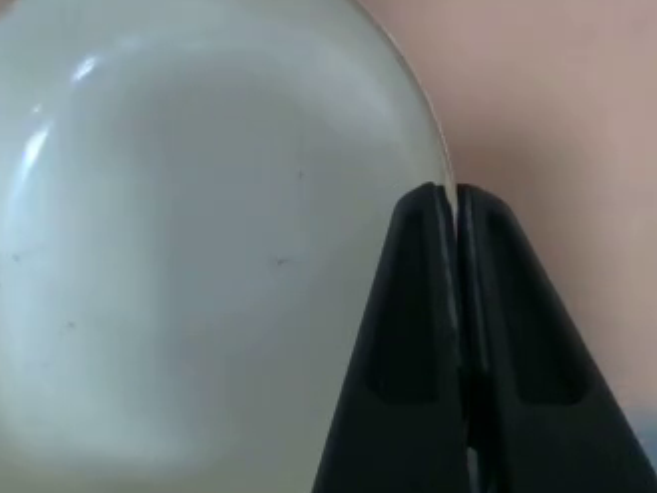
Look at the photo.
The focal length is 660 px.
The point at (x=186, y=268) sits 16.8 cm from the camera.
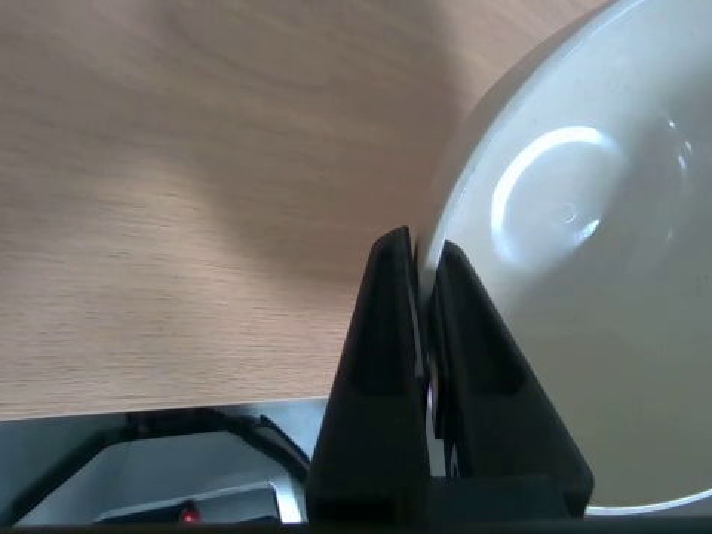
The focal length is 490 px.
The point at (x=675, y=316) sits 17.7 cm from the camera.
